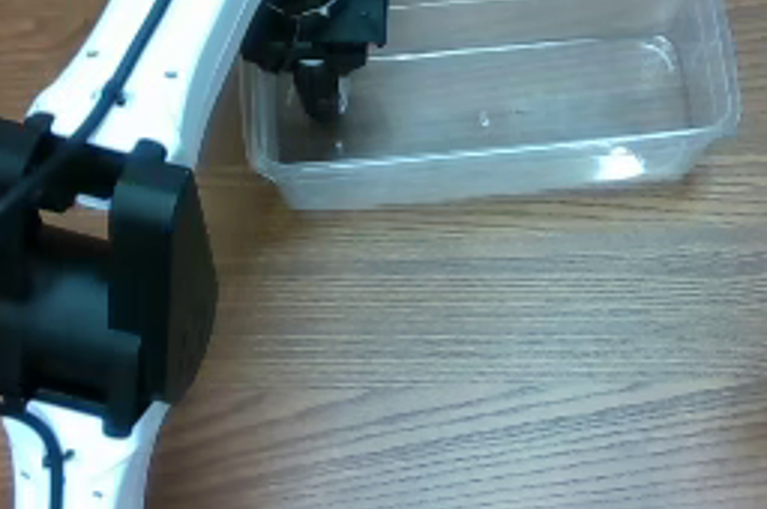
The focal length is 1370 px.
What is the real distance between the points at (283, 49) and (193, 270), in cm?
27.0
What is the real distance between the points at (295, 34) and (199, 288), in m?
0.256
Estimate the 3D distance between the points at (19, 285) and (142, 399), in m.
0.072
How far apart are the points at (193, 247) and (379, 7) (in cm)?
28.9
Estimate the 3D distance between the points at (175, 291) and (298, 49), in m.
0.290
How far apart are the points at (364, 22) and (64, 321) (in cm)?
30.3
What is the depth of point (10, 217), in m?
0.533
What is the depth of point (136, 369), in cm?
56.2
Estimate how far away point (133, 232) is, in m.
0.523
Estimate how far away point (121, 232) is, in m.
0.525
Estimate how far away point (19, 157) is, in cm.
52.5
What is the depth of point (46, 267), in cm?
56.8
